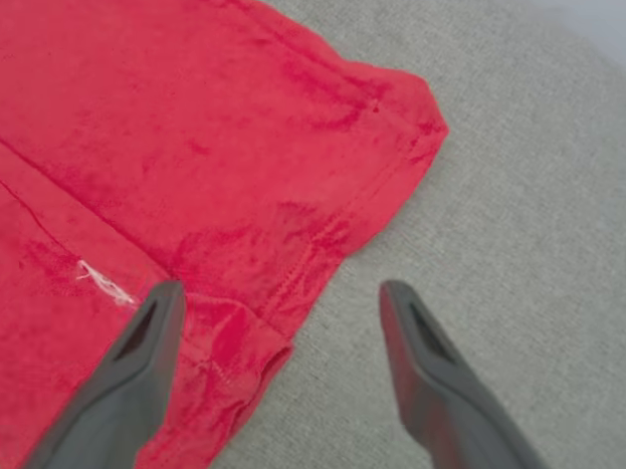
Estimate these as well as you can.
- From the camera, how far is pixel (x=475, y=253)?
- 24.1 centimeters
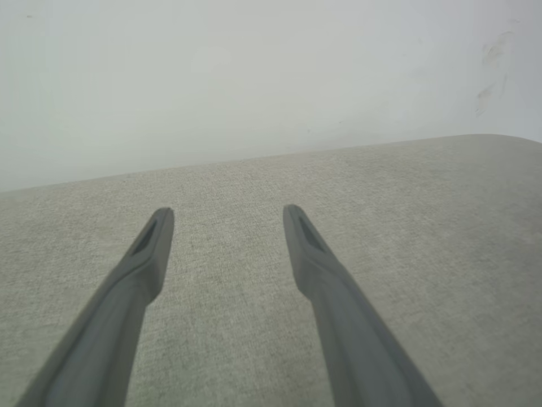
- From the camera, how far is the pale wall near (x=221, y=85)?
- 43.6 centimeters
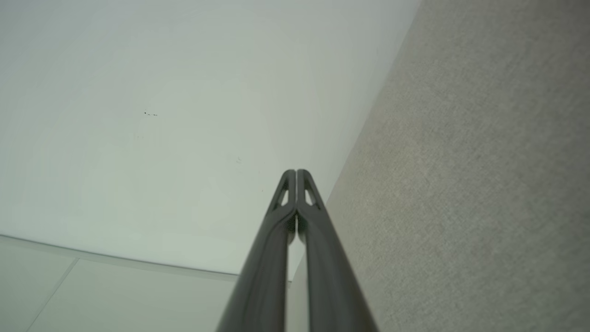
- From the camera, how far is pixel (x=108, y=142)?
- 64.2 centimeters
